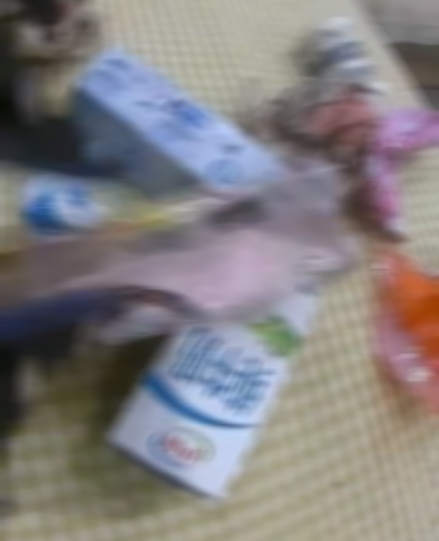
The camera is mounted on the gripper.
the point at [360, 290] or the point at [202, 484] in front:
the point at [202, 484]
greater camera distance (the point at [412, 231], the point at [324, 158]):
the point at [412, 231]
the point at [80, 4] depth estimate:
212 mm
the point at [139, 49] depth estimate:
275 mm
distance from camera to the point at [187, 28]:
302 mm
